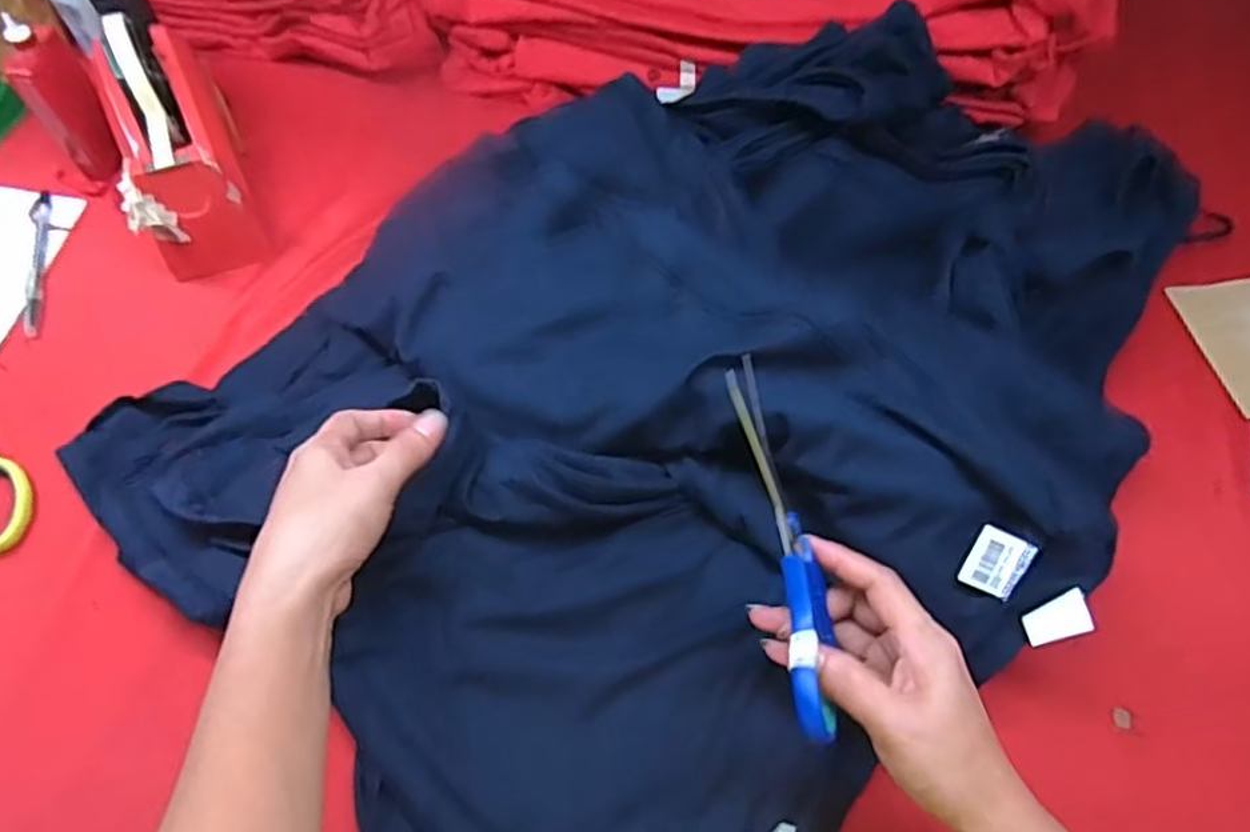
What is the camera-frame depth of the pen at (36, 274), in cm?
59.1
